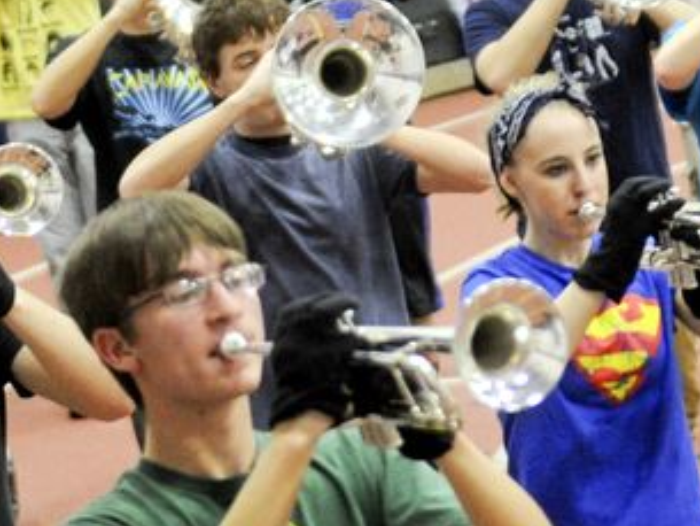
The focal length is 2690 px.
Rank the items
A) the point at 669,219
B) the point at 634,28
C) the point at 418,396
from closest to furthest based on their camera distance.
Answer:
the point at 418,396 < the point at 669,219 < the point at 634,28

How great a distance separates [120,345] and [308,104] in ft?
6.91

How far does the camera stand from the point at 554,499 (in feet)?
17.1

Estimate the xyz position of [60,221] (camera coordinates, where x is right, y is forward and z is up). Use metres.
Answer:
(-1.08, 10.18, 0.16)

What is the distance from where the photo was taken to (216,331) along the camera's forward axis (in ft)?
12.4

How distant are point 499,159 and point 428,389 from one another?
1.92m

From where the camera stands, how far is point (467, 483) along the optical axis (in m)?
3.60

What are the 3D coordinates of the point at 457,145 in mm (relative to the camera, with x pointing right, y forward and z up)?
(254, 6346, 276)

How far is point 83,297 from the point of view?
3843mm

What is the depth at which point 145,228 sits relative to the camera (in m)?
3.81

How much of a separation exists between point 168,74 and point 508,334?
402 cm

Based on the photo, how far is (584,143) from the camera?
516 cm

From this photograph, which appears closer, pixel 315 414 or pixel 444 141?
pixel 315 414

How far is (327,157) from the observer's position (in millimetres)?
6354

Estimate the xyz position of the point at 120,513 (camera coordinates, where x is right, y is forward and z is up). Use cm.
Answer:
(-32, 380, -35)

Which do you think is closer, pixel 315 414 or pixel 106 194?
pixel 315 414

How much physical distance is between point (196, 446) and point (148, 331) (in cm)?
18

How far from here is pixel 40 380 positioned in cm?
513

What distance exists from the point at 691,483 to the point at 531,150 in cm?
73

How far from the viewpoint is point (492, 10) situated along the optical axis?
25.3ft

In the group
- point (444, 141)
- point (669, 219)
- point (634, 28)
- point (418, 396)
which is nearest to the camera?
point (418, 396)

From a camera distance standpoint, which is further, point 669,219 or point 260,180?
point 260,180

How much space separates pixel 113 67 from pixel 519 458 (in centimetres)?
279
